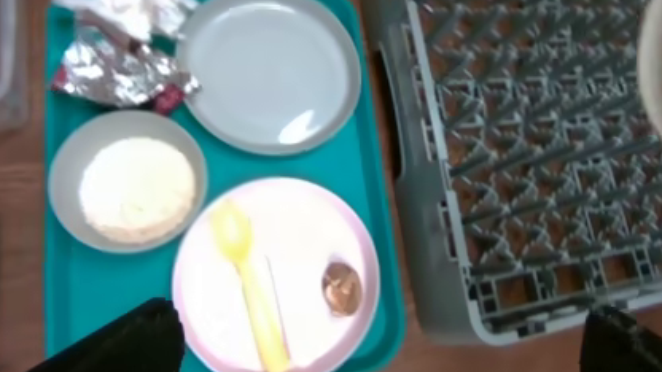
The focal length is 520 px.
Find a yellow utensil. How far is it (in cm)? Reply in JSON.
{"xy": [231, 226], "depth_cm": 47.6}
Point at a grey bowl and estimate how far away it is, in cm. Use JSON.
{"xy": [121, 124], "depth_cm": 45.2}
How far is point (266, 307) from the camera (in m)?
0.471
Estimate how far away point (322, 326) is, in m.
0.482
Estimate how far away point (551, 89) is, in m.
0.641
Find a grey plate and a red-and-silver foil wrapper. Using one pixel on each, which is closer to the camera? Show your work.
Grey plate: at (266, 51), depth ~ 54.7 cm
Red-and-silver foil wrapper: at (115, 72), depth ~ 45.9 cm
Comparison: 45.9 < 54.7
Answer: red-and-silver foil wrapper
